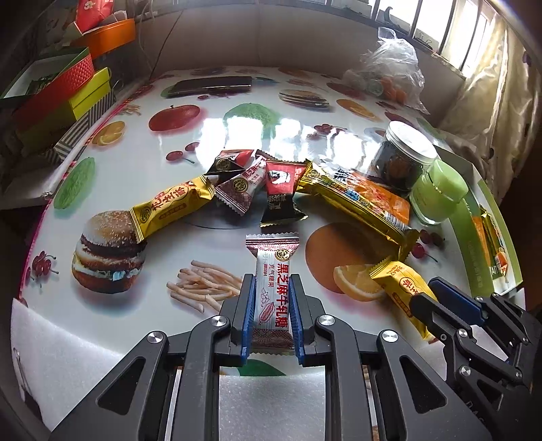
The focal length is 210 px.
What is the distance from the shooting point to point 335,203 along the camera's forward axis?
0.175 m

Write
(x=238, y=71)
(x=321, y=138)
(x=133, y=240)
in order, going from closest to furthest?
(x=133, y=240), (x=321, y=138), (x=238, y=71)

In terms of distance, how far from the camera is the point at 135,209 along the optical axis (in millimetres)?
158

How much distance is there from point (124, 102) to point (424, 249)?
0.576 m

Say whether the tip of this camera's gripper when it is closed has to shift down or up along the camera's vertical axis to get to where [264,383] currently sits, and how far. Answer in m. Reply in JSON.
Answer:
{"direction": "down", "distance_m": 0.067}

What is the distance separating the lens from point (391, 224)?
0.159 m

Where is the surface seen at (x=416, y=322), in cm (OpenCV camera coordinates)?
(10.9, 7.0, 11.5)

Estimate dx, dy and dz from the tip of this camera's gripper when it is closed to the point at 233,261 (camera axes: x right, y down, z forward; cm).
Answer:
(-2.7, -0.9, 2.5)

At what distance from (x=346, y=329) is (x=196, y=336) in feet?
0.191

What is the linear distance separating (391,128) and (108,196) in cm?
32.3

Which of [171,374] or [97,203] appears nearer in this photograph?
[171,374]

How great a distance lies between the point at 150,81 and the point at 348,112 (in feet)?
1.550

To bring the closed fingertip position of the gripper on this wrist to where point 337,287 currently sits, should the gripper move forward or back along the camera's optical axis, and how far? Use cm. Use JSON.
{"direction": "forward", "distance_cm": 2.0}

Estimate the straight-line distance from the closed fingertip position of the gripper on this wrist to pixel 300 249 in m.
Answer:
0.046

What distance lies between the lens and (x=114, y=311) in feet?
0.402

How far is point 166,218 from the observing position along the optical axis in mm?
158

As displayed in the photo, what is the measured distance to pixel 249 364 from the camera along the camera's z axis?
118mm

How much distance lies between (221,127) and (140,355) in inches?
10.39

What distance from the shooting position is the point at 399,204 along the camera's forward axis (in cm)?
19.5

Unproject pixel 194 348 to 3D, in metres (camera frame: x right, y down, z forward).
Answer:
(-0.027, 0.043, 0.062)

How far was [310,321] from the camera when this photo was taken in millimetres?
79

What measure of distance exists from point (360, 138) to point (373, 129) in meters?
0.058

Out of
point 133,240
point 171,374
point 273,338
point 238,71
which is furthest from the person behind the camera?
point 238,71

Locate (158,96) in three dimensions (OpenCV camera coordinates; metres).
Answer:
(-0.219, -0.260, 0.309)

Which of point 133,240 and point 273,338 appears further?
point 133,240

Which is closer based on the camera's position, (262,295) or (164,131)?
(262,295)

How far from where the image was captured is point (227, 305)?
9.2cm
